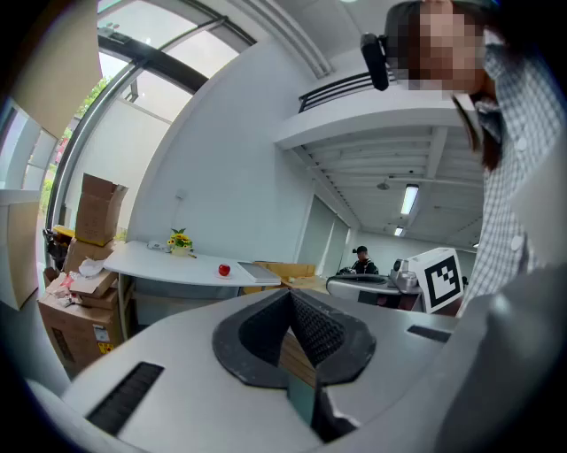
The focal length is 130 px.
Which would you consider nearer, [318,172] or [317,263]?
[318,172]

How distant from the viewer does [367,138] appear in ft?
4.729

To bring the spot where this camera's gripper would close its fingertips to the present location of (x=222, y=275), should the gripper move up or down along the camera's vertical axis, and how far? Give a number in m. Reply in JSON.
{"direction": "down", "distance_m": 0.294}

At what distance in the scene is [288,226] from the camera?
7.181 ft

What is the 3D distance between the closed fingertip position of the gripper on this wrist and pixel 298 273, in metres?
2.513

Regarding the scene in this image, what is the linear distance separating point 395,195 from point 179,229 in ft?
12.046

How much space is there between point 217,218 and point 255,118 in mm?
1370

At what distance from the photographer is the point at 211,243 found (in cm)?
130.4

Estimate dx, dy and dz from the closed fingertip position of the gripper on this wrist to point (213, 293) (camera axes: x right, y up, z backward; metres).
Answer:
(-0.625, -0.538, -0.886)

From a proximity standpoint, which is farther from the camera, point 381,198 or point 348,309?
point 381,198

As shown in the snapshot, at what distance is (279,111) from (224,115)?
37.82 inches

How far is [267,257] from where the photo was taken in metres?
1.911

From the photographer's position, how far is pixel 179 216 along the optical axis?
1.052 m

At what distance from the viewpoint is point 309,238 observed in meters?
3.050

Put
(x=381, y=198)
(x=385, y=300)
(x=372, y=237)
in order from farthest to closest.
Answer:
1. (x=372, y=237)
2. (x=381, y=198)
3. (x=385, y=300)

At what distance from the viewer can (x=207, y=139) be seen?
111.3cm

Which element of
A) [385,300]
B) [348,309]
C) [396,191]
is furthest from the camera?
[396,191]

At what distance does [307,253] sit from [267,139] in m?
2.484

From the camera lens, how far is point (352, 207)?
3.837 meters

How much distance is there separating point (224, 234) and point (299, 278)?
65.16 inches

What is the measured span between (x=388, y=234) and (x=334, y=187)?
126.77 inches

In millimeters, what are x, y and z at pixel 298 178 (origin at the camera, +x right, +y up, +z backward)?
(216, 807, -2221)

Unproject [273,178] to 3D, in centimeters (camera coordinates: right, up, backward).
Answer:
(-17.3, 66.2, -182.1)

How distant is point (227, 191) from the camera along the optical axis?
137.1 cm

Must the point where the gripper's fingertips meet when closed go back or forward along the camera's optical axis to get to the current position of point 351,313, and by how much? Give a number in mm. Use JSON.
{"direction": "back", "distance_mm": 43}

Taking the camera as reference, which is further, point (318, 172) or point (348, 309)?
point (318, 172)

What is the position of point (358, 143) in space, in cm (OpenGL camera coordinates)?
(101.5, 113.7, -155.9)
